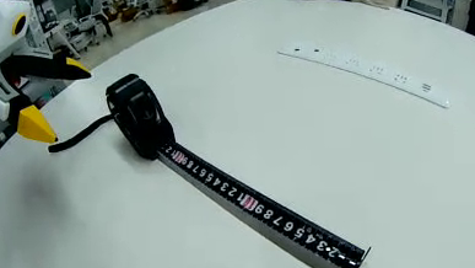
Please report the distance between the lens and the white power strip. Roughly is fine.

38cm.

